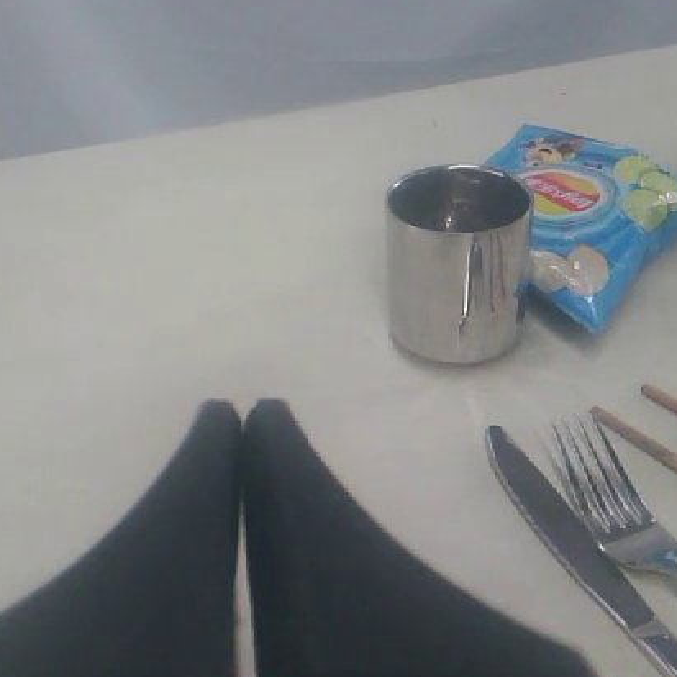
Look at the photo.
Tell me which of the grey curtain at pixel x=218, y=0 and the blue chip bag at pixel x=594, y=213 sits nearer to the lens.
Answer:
The blue chip bag, by the look of it.
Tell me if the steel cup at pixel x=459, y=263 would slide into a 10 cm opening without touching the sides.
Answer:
Yes
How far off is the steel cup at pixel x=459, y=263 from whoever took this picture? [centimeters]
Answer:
The depth is 34.2 cm.
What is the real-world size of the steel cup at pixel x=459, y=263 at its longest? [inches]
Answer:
Probably 3.7 in.
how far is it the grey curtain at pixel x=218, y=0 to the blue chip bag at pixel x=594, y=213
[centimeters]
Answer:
Just about 58.6 cm.
